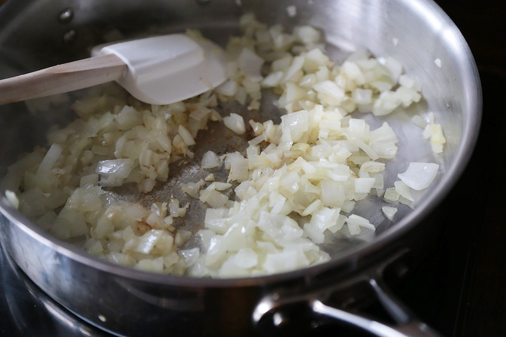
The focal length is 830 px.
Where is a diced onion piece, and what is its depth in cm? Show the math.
Location: (419, 175)
Opposite edges: (401, 180), (438, 169)
Size in the image = √((438 − 401)² + (180 − 169)²) = 39 px
Actual size ≈ 2.2 cm
Depth = focal length × actual size / size in the image = 830 × 2.2 / 39 = 46.8 cm
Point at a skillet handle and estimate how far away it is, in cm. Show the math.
Location: (317, 307)
Opposite edges: (256, 306), (439, 334)
Size in the image = √((439 − 256)² + (334 − 306)²) = 185 px
Actual size ≈ 8.1 cm
Depth = focal length × actual size / size in the image = 830 × 8.1 / 185 = 36.3 cm
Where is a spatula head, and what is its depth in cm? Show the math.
Location: (167, 67)
Opposite edges: (92, 53), (224, 69)
Size in the image = √((224 − 92)² + (69 − 53)²) = 133 px
Actual size ≈ 8.3 cm
Depth = focal length × actual size / size in the image = 830 × 8.3 / 133 = 51.8 cm
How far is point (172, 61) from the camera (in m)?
0.511
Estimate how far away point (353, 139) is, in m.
0.487
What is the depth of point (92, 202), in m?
0.453
